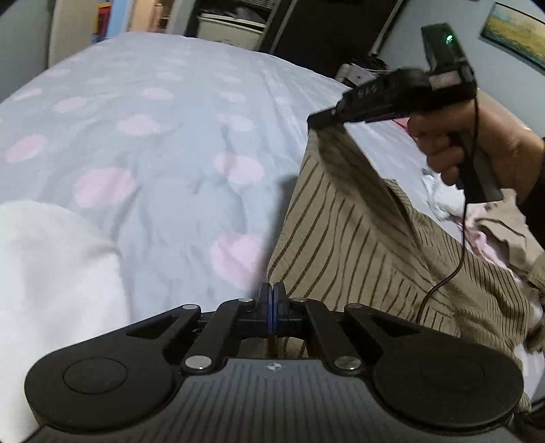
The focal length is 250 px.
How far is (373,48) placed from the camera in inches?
75.06

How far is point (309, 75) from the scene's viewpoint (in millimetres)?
1090

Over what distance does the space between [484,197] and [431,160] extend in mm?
66

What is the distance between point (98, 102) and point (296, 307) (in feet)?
1.523

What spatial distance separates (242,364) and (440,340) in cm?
6.0

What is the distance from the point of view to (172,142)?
32.0 centimetres

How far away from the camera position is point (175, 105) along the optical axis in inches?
15.72

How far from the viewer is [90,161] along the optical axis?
23.8 centimetres

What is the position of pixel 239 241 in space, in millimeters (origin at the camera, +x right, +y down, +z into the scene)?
(-36, 13, 255)

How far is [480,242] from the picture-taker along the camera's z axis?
0.508m

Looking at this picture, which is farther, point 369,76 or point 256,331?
point 369,76

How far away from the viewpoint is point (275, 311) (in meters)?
0.104

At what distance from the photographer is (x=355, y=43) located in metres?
1.852

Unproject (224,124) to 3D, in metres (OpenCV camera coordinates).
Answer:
(-0.088, -0.178, 0.407)

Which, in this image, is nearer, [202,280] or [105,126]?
[202,280]

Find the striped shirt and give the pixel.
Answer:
(358, 245)

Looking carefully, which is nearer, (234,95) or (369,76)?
(234,95)

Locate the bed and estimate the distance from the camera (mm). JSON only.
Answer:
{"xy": [153, 136], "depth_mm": 313}

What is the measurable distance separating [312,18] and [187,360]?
2471 mm
